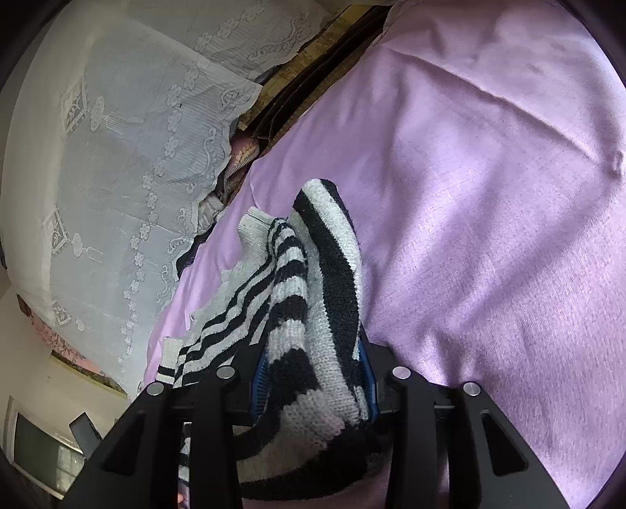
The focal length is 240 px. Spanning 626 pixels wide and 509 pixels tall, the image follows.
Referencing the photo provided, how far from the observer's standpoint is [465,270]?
8.0 cm

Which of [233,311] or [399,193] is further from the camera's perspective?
[233,311]

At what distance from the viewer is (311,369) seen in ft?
0.250

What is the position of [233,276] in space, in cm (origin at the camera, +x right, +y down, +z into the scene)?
(-8.8, 1.1, 25.3)

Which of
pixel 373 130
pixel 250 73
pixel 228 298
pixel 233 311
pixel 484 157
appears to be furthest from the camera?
pixel 250 73

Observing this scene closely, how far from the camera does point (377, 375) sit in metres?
0.077

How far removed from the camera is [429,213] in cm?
10.5

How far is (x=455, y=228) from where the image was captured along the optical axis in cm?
9.1

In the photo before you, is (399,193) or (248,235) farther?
(248,235)

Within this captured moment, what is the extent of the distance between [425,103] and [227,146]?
44.5 cm

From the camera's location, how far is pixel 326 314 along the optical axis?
0.097 metres

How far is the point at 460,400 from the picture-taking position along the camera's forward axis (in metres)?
0.059

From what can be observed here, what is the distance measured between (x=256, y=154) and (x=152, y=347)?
2.245ft

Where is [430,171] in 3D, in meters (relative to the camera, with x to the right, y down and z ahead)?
(0.063, -0.051, 0.114)

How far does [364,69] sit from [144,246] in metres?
0.720

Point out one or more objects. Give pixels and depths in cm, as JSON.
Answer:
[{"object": "sheet", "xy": [489, 196], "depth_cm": 8.1}, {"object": "sweater", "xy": [321, 313], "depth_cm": 9.7}]

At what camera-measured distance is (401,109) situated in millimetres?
151

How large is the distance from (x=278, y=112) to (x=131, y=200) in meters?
0.461
